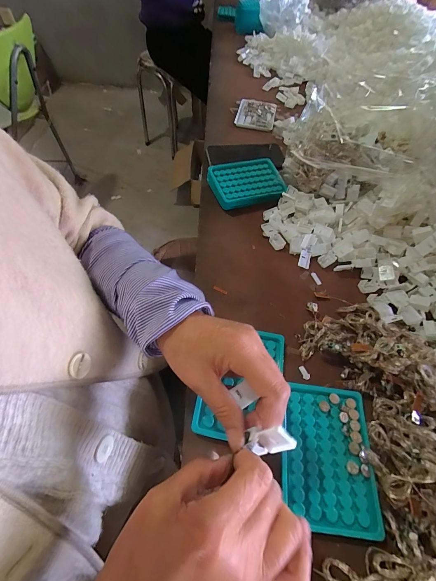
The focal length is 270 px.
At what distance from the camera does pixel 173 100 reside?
1.696m

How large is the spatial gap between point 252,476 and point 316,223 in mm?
390

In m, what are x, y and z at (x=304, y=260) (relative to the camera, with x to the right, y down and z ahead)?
(0.142, -0.049, 0.444)

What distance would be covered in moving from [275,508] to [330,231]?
0.388 metres

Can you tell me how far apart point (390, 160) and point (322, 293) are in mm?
262

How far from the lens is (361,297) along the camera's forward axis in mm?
421

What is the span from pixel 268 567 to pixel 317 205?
0.472 meters

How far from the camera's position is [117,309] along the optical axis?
29.1 centimetres

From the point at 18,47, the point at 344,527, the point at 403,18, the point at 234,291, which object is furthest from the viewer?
the point at 18,47

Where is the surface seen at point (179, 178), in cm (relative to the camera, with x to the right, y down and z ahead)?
(-22.7, -66.6, 161.7)

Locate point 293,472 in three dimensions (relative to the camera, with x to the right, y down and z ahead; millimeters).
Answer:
(77, 188, 279)

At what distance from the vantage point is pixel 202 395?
22.6cm

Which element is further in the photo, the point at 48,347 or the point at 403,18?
the point at 403,18

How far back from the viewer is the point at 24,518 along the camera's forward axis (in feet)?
0.608

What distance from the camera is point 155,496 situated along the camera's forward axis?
18.8 cm

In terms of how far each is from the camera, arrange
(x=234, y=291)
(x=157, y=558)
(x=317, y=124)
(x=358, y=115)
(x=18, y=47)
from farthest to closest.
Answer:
(x=18, y=47) → (x=358, y=115) → (x=317, y=124) → (x=234, y=291) → (x=157, y=558)

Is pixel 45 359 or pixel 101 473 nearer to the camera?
pixel 45 359

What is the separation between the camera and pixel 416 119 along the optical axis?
0.516 m

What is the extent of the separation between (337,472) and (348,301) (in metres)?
0.227

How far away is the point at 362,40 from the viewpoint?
913 millimetres

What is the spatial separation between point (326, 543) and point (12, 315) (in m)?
0.346

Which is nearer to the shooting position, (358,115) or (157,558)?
(157,558)

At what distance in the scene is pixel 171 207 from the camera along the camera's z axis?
166.4 cm
